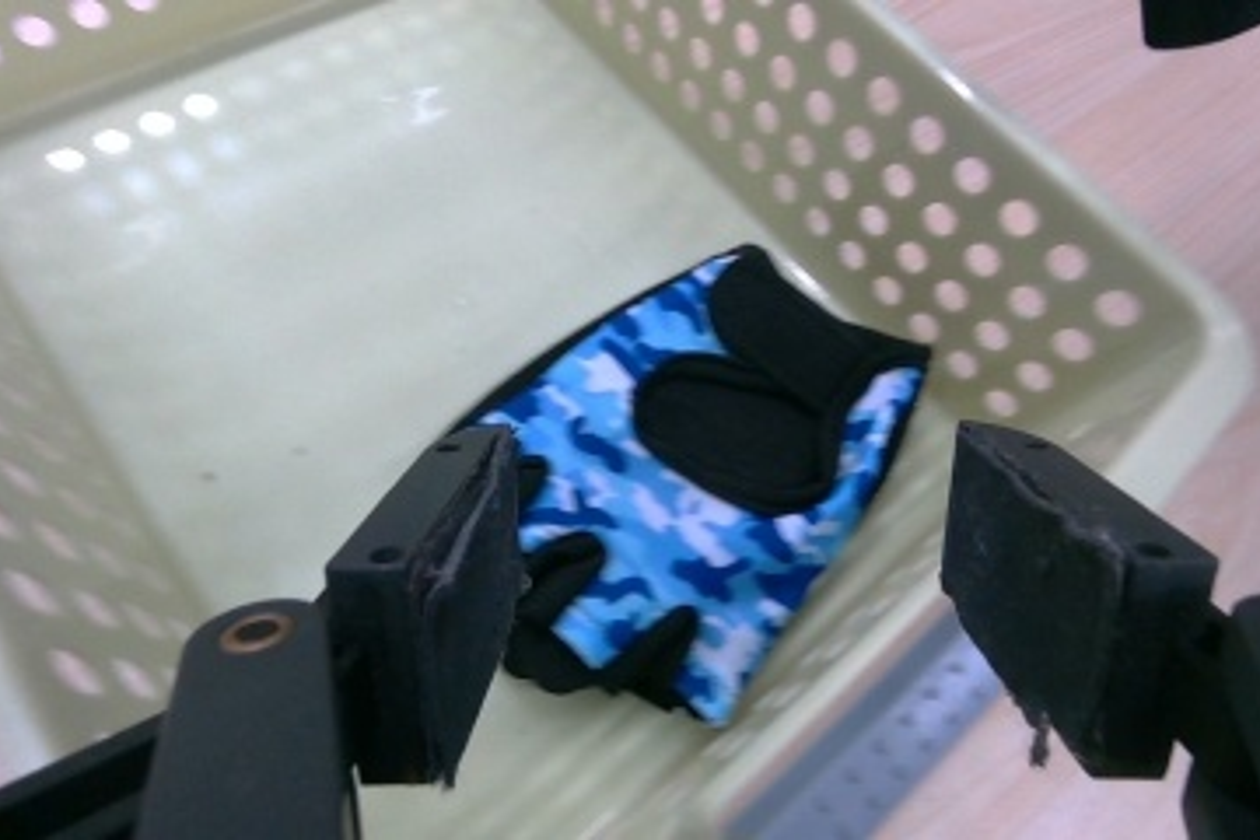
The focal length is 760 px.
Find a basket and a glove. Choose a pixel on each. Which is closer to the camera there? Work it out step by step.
Basket: pixel (302, 204), depth ≈ 23.0 cm
Glove: pixel (708, 418), depth ≈ 19.5 cm
Comparison: 19.5 < 23.0
Closer to the camera: glove
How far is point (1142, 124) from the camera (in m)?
0.295
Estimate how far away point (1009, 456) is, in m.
0.087
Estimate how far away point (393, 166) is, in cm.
24.0
